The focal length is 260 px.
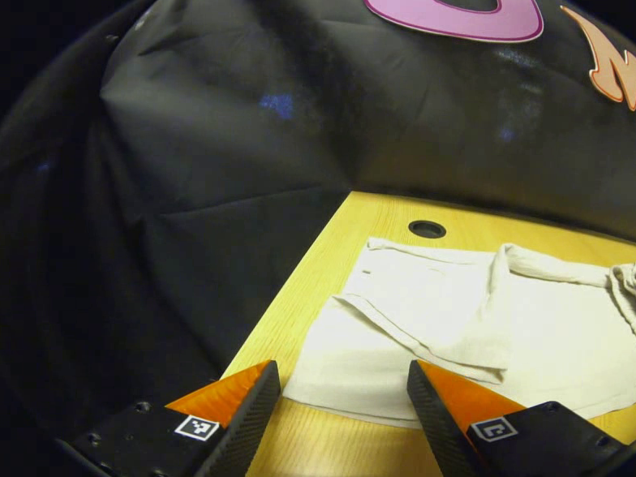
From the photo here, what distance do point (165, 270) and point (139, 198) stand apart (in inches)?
6.90

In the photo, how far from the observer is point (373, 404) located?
129 mm

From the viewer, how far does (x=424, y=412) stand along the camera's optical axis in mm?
93

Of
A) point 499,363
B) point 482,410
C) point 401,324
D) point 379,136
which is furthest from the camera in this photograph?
point 379,136

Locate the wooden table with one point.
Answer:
(348,463)

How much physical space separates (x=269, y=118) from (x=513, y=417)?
0.458 meters

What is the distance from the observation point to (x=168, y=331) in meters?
0.478

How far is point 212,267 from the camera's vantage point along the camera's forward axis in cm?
48.5

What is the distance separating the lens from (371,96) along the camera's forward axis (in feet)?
1.101

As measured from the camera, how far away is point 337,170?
0.433 m

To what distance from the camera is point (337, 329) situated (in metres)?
0.192

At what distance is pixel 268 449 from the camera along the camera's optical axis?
103 millimetres

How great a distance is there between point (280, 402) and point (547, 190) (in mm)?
511

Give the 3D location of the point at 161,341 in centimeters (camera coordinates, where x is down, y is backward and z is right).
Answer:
(24.1, -44.9, -35.1)

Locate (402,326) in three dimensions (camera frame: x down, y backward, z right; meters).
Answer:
(0.080, -0.189, 0.067)

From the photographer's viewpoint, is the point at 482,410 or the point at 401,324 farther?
the point at 401,324

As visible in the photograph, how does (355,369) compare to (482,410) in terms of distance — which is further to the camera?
(355,369)

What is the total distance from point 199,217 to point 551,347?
1.740 feet
